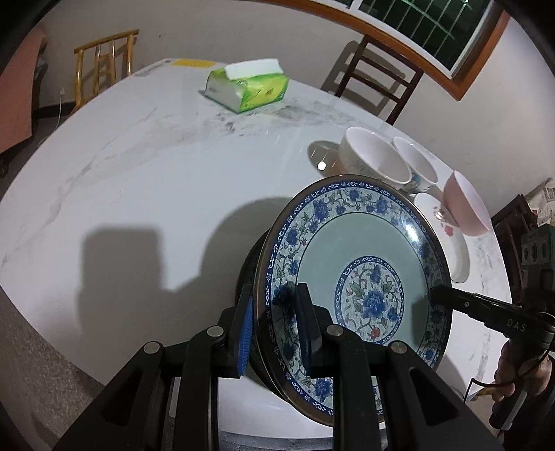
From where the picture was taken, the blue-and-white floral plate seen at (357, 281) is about 15.0 cm away.
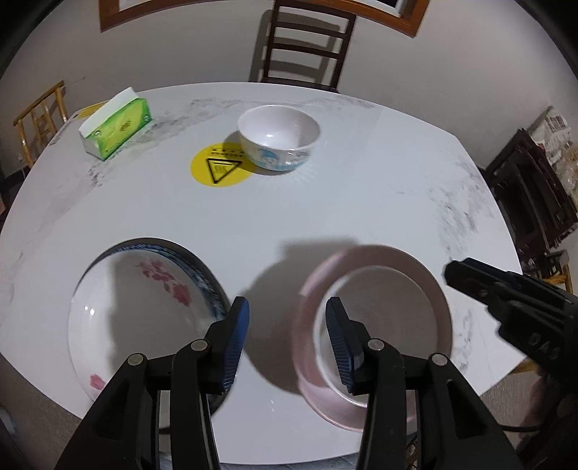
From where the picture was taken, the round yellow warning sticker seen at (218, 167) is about 29.6 cm away.
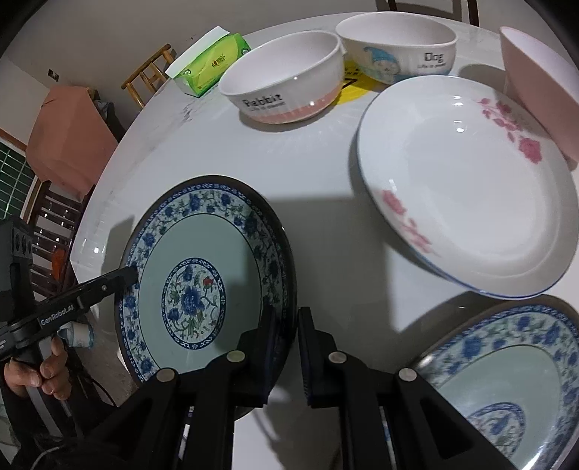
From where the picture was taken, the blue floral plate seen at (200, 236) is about 17.5 cm away.
